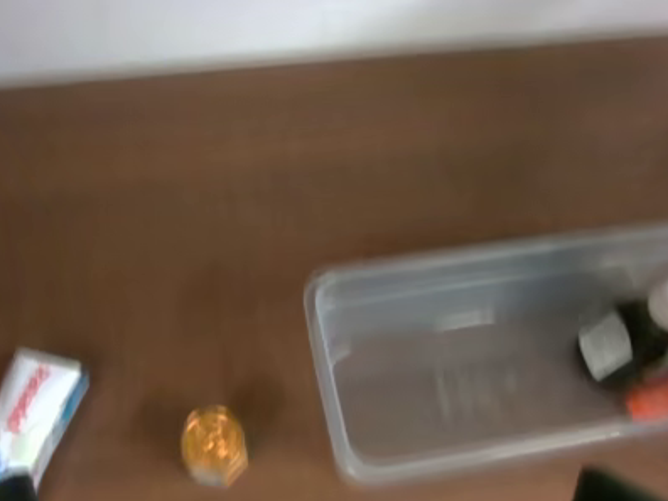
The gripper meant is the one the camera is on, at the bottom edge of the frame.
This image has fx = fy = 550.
Seen from the wrist camera, the container at (x=456, y=390) is offset from the fingertips by 11.3 centimetres right.
Projected onto the approach axis, the distance from the fingertips to the container at (x=456, y=390) comes to 28.3 centimetres.
